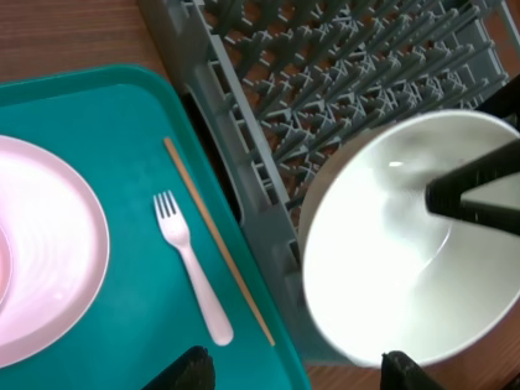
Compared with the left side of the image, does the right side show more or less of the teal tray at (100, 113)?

less

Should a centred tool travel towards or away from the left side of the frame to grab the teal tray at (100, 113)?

towards

